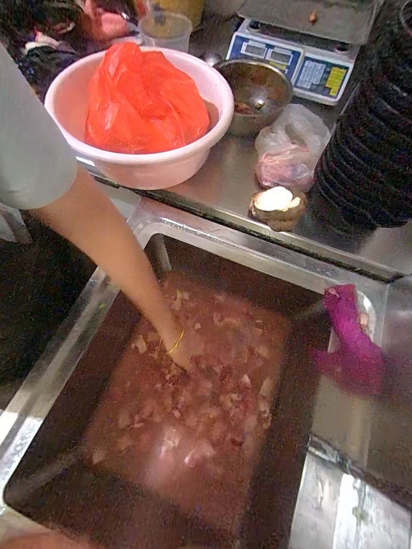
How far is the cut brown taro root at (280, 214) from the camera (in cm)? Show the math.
Endpoints: (248, 209), (305, 209)
Actual size ≈ 11.2 cm
Size in the image = 305 − 248 = 57 px
Focal length ≈ 240 px
Distance = focal length × actual size ÷ size in the image = 240 × 11.2 ÷ 57 = 47.2 cm
